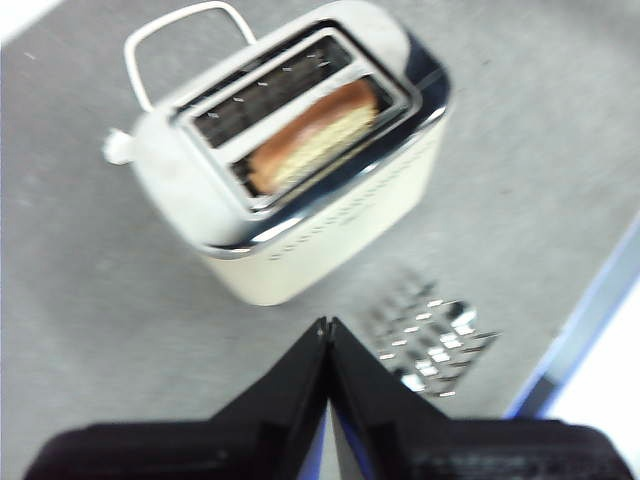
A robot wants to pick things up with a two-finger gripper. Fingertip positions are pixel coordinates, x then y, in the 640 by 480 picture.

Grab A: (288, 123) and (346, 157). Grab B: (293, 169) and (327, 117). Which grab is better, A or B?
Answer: A

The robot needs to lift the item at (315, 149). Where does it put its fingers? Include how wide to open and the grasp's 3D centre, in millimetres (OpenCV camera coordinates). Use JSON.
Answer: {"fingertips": [[300, 108], [342, 165]], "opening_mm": 58, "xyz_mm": [-5, -76, 330]}

